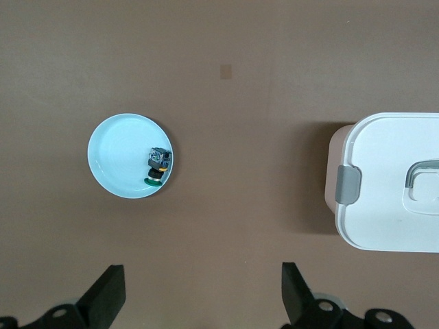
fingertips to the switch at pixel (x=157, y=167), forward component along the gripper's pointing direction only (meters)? 0.392m.
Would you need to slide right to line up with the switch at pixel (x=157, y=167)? No.
